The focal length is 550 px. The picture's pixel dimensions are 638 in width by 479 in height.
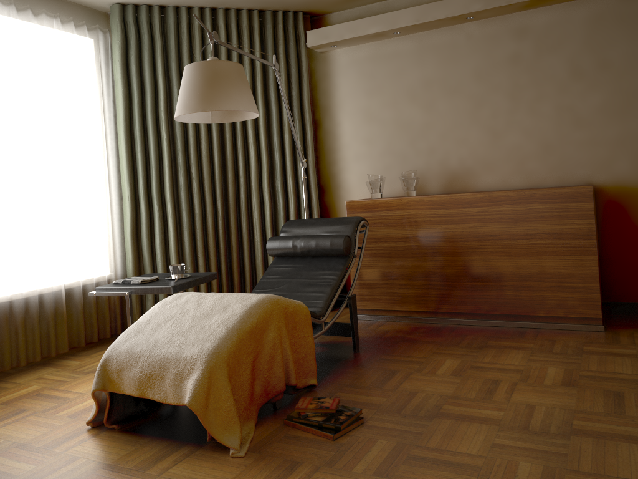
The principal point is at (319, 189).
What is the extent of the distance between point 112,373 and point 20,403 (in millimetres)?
869

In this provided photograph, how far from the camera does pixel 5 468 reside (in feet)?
6.94

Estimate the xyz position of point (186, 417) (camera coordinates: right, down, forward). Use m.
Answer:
(-0.60, 1.03, 2.49)

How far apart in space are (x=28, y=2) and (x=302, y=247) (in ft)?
8.03

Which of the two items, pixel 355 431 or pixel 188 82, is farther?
pixel 188 82

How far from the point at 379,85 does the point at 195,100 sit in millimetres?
2083

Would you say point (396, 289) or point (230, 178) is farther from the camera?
point (230, 178)

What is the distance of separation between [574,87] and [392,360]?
2.26 metres

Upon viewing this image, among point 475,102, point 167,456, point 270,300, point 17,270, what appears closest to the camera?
point 167,456

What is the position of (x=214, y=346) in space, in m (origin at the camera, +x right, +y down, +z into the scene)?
(-0.42, 0.63, 2.21)

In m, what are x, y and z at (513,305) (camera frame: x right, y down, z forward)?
(1.27, 0.76, 3.61)

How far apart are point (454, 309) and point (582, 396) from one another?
4.57 feet

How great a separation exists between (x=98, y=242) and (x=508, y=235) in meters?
2.85

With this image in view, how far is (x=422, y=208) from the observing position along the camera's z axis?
12.7 ft

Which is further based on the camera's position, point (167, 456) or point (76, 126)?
point (76, 126)

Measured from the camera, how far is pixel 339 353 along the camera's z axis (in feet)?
10.9

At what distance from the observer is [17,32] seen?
3495 millimetres

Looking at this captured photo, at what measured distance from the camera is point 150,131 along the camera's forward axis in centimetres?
413

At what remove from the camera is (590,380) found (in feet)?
8.52

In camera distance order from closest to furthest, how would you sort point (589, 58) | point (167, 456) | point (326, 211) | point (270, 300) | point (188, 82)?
1. point (167, 456)
2. point (270, 300)
3. point (188, 82)
4. point (589, 58)
5. point (326, 211)

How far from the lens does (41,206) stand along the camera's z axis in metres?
3.56

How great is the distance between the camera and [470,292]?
12.2 feet

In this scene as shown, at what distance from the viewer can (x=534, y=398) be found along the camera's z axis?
7.95ft
